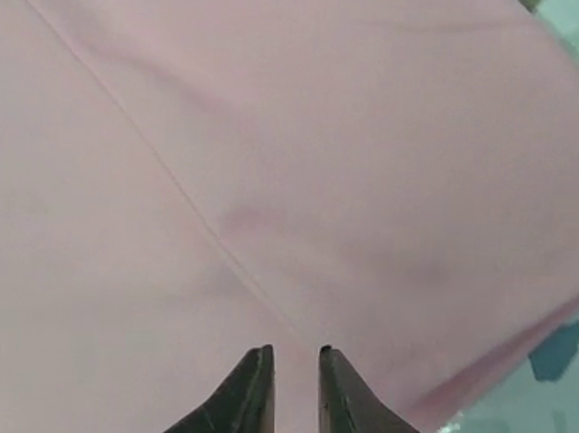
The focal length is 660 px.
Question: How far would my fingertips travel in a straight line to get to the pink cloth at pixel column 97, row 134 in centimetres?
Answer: Around 12.1 cm to the pink cloth at pixel column 97, row 134.

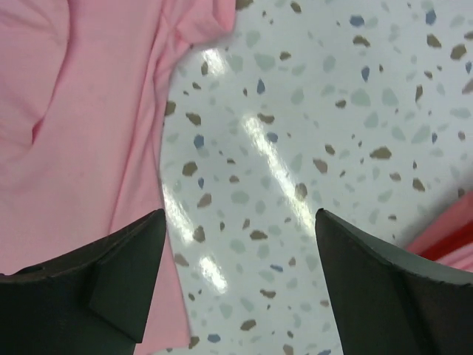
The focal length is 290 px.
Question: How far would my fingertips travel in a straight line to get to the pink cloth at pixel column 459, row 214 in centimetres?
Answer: Around 28.6 cm to the pink cloth at pixel column 459, row 214.

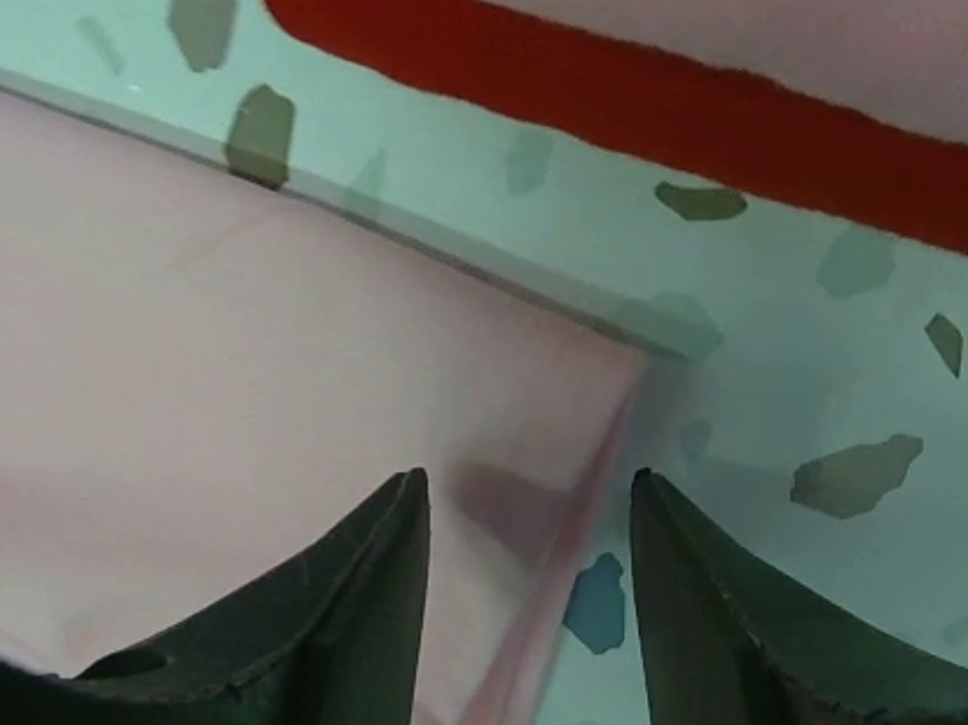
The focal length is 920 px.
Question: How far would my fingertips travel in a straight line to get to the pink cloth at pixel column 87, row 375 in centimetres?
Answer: Around 9.3 cm to the pink cloth at pixel column 87, row 375.

